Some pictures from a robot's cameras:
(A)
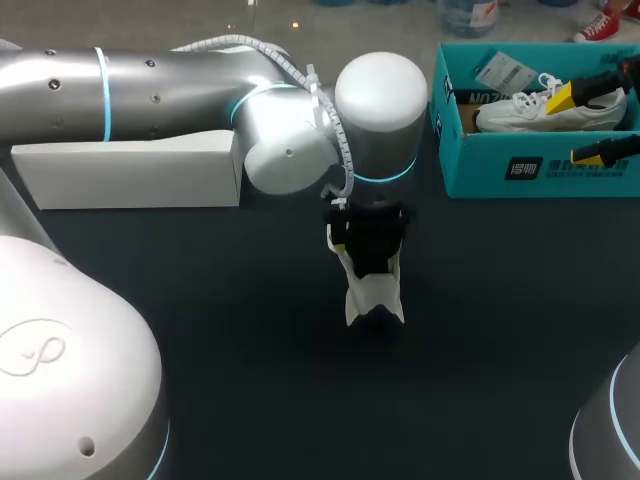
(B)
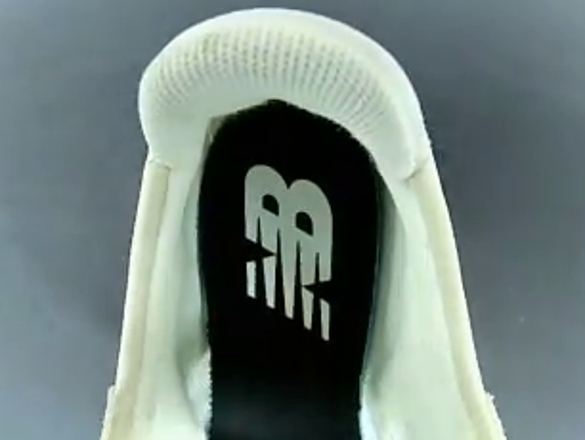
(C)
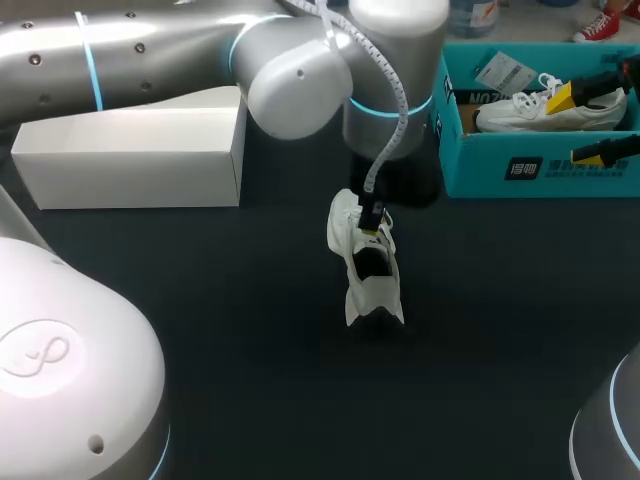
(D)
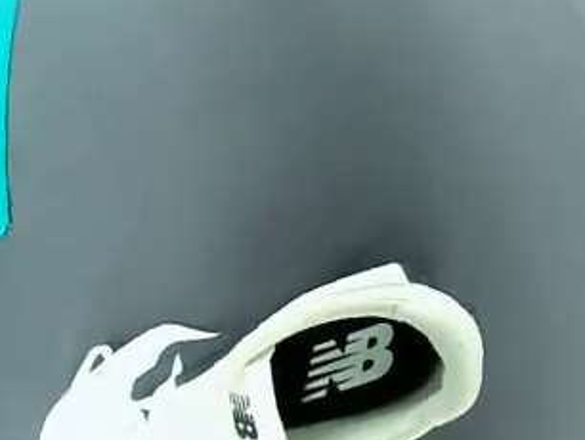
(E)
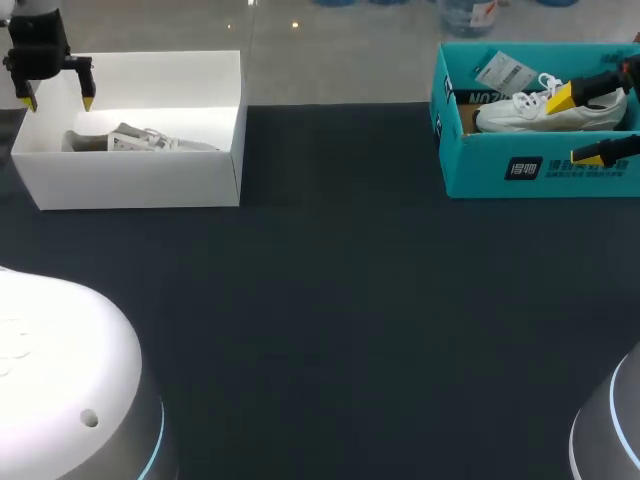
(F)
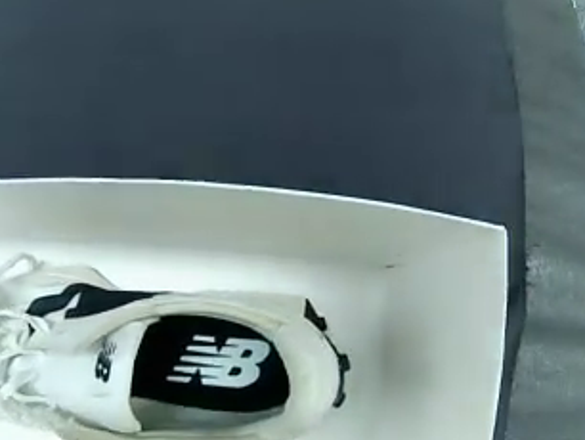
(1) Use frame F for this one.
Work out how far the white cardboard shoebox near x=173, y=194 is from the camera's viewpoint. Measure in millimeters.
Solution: 147
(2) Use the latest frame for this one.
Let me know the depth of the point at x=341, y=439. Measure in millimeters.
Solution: 247
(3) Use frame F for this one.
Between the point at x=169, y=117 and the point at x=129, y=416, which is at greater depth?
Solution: point at x=169, y=117
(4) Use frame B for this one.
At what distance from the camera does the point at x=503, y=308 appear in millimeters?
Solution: 167
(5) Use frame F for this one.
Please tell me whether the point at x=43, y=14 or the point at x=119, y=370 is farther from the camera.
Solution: point at x=43, y=14
